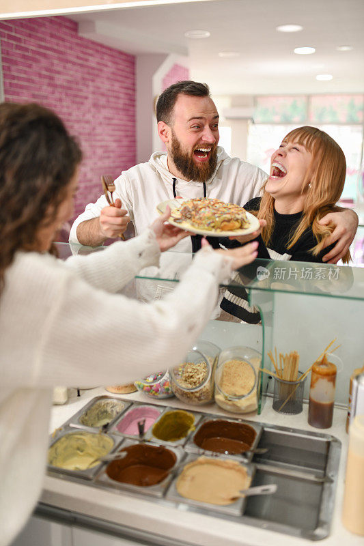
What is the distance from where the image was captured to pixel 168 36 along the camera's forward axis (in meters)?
4.80

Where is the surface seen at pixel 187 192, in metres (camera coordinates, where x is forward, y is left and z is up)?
(2.04, -0.02, 0.36)

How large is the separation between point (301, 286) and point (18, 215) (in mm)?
655

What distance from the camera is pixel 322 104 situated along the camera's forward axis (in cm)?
924

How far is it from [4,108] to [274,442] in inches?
37.8

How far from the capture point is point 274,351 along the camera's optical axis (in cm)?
132

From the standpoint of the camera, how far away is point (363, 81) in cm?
743

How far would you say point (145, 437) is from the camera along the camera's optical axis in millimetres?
1126

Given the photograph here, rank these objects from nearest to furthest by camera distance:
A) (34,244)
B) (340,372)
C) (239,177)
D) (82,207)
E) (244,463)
(34,244) → (244,463) → (340,372) → (239,177) → (82,207)

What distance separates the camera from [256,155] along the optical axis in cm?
862

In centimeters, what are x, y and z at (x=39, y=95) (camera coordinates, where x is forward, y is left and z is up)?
(434, 135, 168)

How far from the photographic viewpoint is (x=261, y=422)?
47.2 inches

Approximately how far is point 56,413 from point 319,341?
2.52ft

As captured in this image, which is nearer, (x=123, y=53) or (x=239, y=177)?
(x=239, y=177)

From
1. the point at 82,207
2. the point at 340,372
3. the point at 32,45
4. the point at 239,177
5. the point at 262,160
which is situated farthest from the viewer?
the point at 262,160

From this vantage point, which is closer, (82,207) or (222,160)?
(222,160)

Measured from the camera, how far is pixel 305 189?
1.49 meters

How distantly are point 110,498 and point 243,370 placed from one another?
0.48 metres

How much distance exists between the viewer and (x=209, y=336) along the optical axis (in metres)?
1.38

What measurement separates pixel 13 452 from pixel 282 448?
66 centimetres

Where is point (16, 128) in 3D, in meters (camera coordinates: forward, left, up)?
(0.72, 0.26, 0.23)

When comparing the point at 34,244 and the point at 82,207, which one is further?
the point at 82,207

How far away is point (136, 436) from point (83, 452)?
0.14 m
